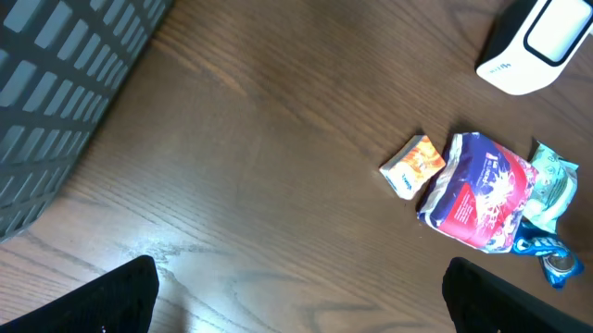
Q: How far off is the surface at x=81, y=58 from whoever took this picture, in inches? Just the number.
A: 8.8
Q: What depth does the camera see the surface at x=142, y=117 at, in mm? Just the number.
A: 340
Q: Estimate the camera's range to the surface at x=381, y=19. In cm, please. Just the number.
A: 40.3
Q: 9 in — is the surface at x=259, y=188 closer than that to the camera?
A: nope
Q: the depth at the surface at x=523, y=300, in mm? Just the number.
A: 65
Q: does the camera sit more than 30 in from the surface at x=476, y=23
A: nope
